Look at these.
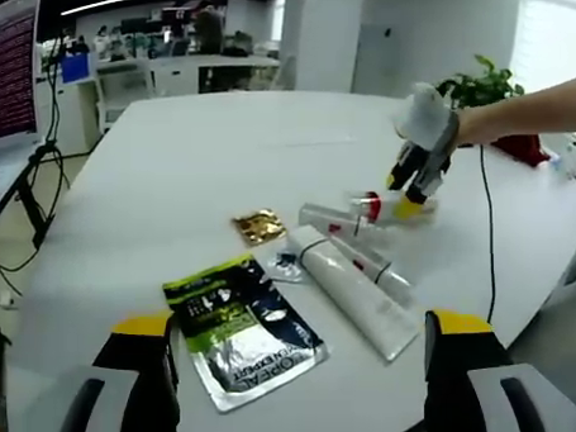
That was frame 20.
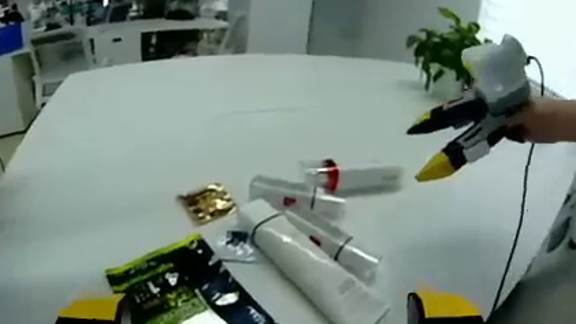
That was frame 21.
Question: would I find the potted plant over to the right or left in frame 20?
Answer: Right

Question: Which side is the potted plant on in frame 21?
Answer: Right

